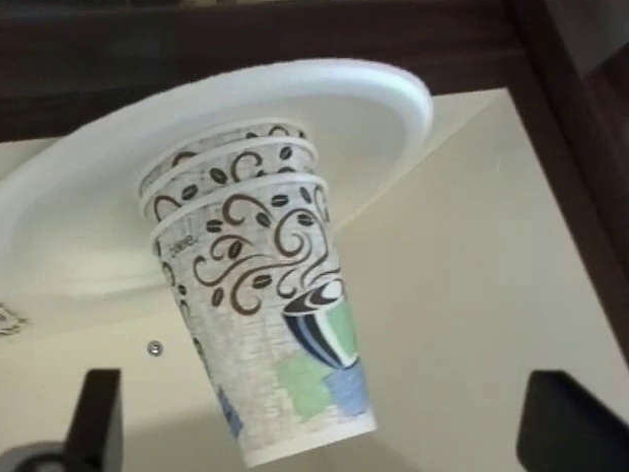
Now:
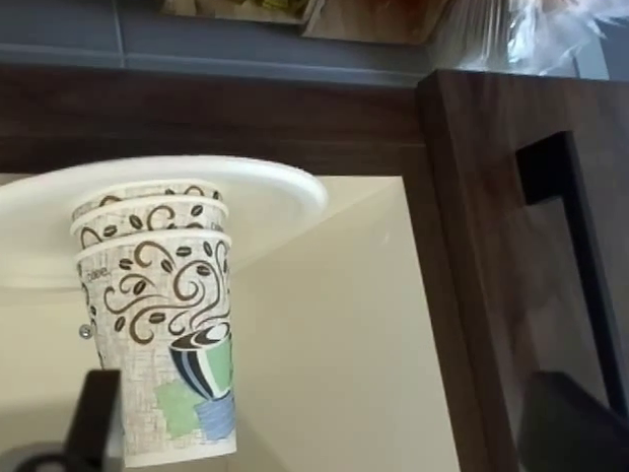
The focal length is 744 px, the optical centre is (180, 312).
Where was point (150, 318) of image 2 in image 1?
[254, 283]
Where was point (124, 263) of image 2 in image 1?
[212, 225]
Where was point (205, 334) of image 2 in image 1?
[320, 293]
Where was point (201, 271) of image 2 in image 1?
[303, 221]
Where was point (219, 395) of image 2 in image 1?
[348, 363]
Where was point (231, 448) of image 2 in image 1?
[371, 425]
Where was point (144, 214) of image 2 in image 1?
[227, 165]
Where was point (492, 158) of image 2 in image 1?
[609, 50]
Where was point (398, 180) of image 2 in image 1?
[503, 92]
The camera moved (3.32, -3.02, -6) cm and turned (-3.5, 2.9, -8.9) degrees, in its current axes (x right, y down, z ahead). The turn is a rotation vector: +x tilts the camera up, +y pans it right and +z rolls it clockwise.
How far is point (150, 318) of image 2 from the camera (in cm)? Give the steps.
In image 1: (254, 283)
Lens distortion: small
Corrected for the turn = (254, 283) rotated by (3.5, -2.9, 8.9) degrees = (224, 247)
Shift in x = 224 − 150 = 74 px
Pixels from centre = 224 − 180 = 44 px
Depth = (focal length × move right − pixels from centre × move ahead) ÷ shift = (744 × 3.32 − 44 × (-6)) ÷ 74 = (2470.08 − (-264)) ÷ 74 = 2734.08 ÷ 74 = 36.9 cm
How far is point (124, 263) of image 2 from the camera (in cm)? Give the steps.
In image 1: (212, 225)
Lens distortion: small
Corrected for the turn = (212, 225) rotated by (3.5, -2.9, 8.9) degrees = (191, 182)
Shift in y = 182 − 263 = -81 px
Pixels from centre = 182 − 312 = -130 px
Depth = (focal length × move down − pixels from centre × move ahead) ÷ shift = (744 × (-3.02) − (-130) × (-6)) ÷ (-81) = (-2246.88 − 780) ÷ (-81) = -3026.88 ÷ (-81) = 37.4 cm
